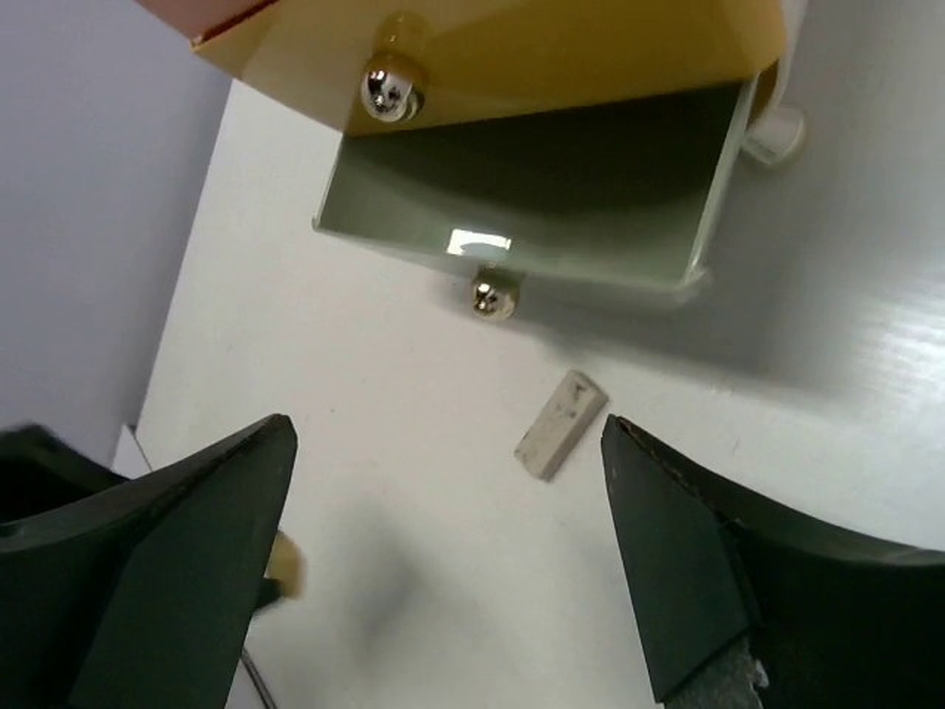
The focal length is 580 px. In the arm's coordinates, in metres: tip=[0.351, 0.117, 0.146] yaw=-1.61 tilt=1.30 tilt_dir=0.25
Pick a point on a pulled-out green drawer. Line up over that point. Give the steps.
Pulled-out green drawer: pixel (517, 183)
Spot straight below the gripper: (687, 468)
Offset right in the image ≈ -0.012 m
Offset up in the image ≈ 0.099 m
Image right, in the arm's axes = (cos(yaw), sin(yaw)) = (cos(-1.61), sin(-1.61)) = (-0.039, -0.999)
Image up, in the arm's axes = (-sin(yaw), cos(yaw)) = (0.999, -0.039)
Move = offset right × image right + offset up × image up = -0.012 × (-0.039, -0.999) + 0.099 × (0.999, -0.039) = (0.099, 0.008) m
New position = tip + move = (0.351, 0.117) + (0.099, 0.008) = (0.450, 0.125) m
Length of the move = √(0.099² + 0.008²) = 0.099 m
Already lined up (within 0.02 m)? 0.099 ≥ 0.02, so no
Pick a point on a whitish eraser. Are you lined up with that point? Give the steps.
Whitish eraser: pixel (563, 426)
Spot straight below the gripper: (687, 468)
Offset right in the image ≈ -0.054 m
Offset up in the image ≈ 0.024 m
Image right, in the arm's axes = (cos(yaw), sin(yaw)) = (cos(-1.61), sin(-1.61)) = (-0.039, -0.999)
Image up, in the arm's axes = (-sin(yaw), cos(yaw)) = (0.999, -0.039)
Move = offset right × image right + offset up × image up = -0.054 × (-0.039, -0.999) + 0.024 × (0.999, -0.039) = (0.026, 0.053) m
New position = tip + move = (0.351, 0.117) + (0.026, 0.053) = (0.377, 0.170) m
Length of the move = √(0.026² + 0.053²) = 0.059 m
Lined up (within 0.02 m)? 0.059 ≥ 0.02, so no
